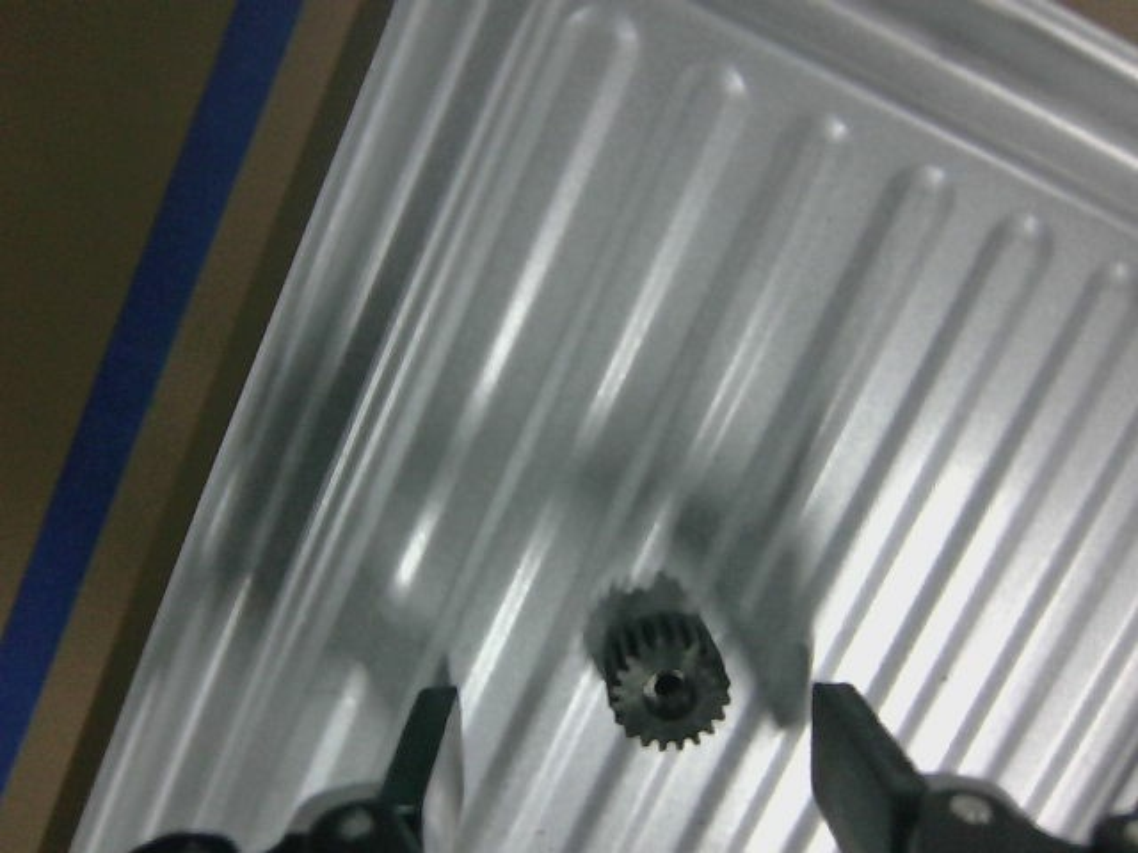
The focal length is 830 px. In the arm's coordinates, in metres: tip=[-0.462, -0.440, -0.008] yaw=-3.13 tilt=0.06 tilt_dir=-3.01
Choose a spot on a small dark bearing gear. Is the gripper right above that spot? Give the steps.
Small dark bearing gear: at (662, 679)
Going straight down, the gripper lands at: (633, 723)
Gap right in the picture ≈ 0.004 m
Gap up in the picture ≈ 0.012 m
Picture right, in the arm's axes = (cos(yaw), sin(yaw)) = (cos(-3.13), sin(-3.13)) = (-1.000, -0.012)
Picture up, in the arm's axes = (-sin(yaw), cos(yaw)) = (0.012, -1.000)
Move = gap right × picture right + gap up × picture up = 0.004 × (-1.000, -0.012) + 0.012 × (0.012, -1.000) = (-0.004, -0.012) m
Goal = tip + move = (-0.462, -0.440) + (-0.004, -0.012) = (-0.466, -0.452) m
Distance to move = √((-0.004)² + (-0.012)²) = 0.013 m
Lined up (within 0.02 m)? 0.013 < 0.02, so yes
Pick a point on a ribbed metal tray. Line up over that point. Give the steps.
Ribbed metal tray: at (747, 320)
Going straight down, the gripper lands at: (633, 723)
Gap right in the picture ≈ 0.021 m
Gap up in the picture ≈ 0.077 m
Picture right, in the arm's axes = (cos(yaw), sin(yaw)) = (cos(-3.13), sin(-3.13)) = (-1.000, -0.012)
Picture up, in the arm's axes = (-sin(yaw), cos(yaw)) = (0.012, -1.000)
Move = gap right × picture right + gap up × picture up = 0.021 × (-1.000, -0.012) + 0.077 × (0.012, -1.000) = (-0.020, -0.077) m
Goal = tip + move = (-0.462, -0.440) + (-0.020, -0.077) = (-0.482, -0.517) m
Distance to move = √((-0.020)² + (-0.077)²) = 0.080 m
Lined up already (within 0.02 m)? 0.080 ≥ 0.02, so no
